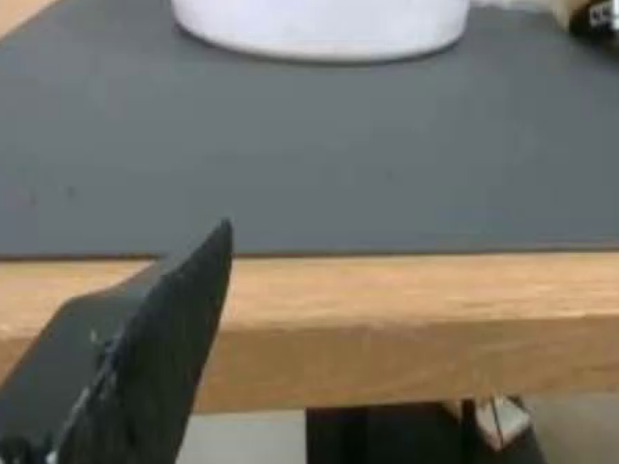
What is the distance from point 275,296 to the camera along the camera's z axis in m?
0.230

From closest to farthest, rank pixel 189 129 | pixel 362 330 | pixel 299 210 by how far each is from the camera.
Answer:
pixel 362 330 → pixel 299 210 → pixel 189 129

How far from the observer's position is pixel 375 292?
9.04 inches

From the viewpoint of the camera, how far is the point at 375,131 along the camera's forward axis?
327mm

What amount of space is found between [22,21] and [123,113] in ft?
0.553

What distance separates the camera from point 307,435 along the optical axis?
1072 millimetres

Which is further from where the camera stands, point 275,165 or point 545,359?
point 275,165

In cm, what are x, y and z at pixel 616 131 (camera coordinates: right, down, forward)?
(16.0, -4.0, 33.2)

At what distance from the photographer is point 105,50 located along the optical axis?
0.423 meters

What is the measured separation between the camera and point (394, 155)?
0.306m

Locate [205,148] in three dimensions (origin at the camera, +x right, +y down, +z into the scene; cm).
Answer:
(-4.4, -2.7, 30.9)

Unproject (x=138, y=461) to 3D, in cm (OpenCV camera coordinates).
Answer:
(-2.3, 2.4, 10.0)

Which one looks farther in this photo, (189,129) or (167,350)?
(189,129)

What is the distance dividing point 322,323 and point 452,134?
135mm

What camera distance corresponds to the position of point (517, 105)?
0.360 meters

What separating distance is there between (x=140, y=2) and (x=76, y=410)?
46.9 centimetres

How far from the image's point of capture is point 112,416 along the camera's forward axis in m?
0.093

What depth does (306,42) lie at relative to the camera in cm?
39.7

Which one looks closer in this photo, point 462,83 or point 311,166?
point 311,166

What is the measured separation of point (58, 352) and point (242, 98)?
0.895ft

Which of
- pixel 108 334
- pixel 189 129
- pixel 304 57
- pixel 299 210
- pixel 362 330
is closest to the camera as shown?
pixel 108 334

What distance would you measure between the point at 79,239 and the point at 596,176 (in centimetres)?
21.2

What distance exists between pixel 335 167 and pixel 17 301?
0.416 feet
